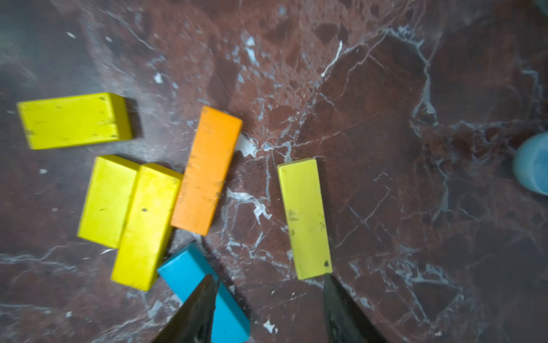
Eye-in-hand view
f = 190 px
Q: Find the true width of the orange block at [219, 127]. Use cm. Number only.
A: 2.9
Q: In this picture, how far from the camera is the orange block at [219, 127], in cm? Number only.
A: 13.9
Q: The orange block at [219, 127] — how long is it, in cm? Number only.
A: 8.7
